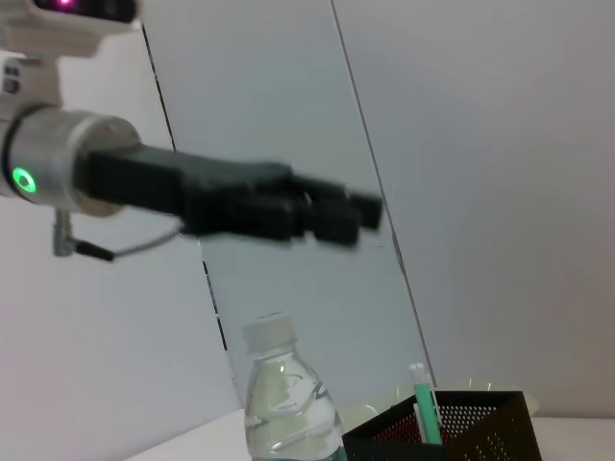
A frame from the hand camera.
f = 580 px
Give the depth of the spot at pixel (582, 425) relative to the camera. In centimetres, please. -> 53.1cm.
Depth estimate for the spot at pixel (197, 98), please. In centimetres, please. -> 91.2cm.
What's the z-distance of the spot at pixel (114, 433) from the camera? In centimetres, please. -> 84.6cm.
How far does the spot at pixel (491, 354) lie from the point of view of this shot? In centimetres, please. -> 61.5cm.
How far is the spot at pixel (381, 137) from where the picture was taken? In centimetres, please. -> 66.8cm.
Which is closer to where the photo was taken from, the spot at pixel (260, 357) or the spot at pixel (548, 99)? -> The spot at pixel (260, 357).
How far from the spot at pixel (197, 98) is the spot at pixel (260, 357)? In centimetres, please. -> 64.4cm.
